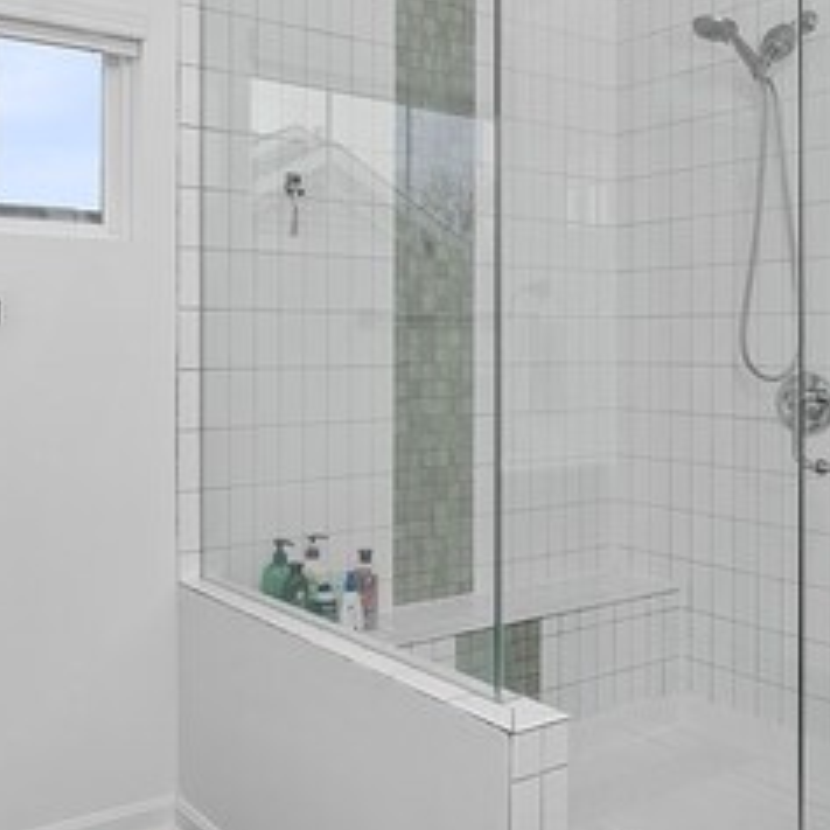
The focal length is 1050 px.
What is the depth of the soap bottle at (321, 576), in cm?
230.3
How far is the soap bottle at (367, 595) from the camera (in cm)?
223.7
